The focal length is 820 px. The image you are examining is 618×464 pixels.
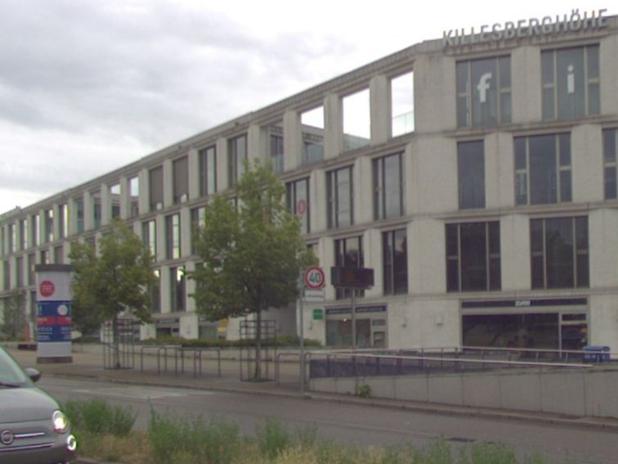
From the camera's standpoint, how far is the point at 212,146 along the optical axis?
5898 centimetres

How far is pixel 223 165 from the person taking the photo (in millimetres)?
57474

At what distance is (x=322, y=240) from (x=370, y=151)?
622 cm

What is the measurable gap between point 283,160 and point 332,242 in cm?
725

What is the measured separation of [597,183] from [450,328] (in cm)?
962

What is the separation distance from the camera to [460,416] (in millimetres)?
16444

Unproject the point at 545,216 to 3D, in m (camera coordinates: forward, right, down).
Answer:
(38.23, 11.31, -0.74)

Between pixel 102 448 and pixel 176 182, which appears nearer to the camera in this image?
pixel 102 448

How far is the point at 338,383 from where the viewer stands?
2026cm

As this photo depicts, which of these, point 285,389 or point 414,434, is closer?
point 414,434

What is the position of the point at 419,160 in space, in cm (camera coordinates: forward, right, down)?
(4093, 561, -346)

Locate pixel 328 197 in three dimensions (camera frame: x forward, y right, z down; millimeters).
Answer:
(47742, 1196, -1931)

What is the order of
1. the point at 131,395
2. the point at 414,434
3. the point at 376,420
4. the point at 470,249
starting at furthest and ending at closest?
1. the point at 470,249
2. the point at 131,395
3. the point at 376,420
4. the point at 414,434

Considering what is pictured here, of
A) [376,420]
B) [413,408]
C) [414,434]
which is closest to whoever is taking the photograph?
[414,434]

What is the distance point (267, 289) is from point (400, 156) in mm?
19625

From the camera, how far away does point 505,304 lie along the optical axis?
38394 millimetres

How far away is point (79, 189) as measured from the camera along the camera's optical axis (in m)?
79.8

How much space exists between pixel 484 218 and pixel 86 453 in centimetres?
3222

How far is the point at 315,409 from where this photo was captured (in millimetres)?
18159

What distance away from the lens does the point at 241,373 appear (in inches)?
1196

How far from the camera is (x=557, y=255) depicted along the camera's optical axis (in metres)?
38.2

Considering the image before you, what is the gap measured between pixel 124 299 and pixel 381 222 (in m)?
17.4
